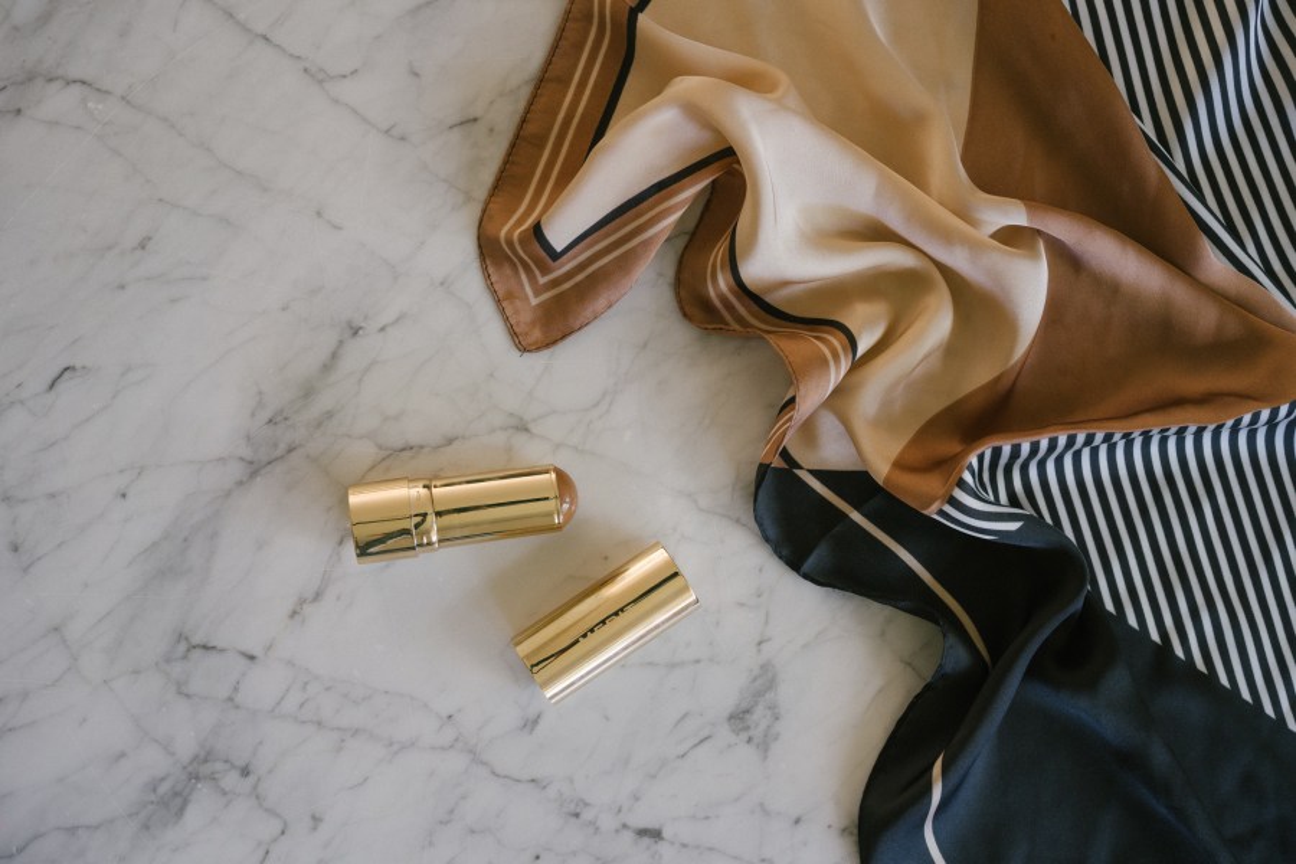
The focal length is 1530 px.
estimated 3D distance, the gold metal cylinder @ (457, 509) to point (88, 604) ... 0.134m.
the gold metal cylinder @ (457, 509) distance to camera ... 0.512m.
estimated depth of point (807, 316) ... 0.546m.
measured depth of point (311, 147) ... 0.547m.
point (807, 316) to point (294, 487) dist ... 0.191m.
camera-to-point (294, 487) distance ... 0.537m.
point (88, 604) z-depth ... 0.527m.
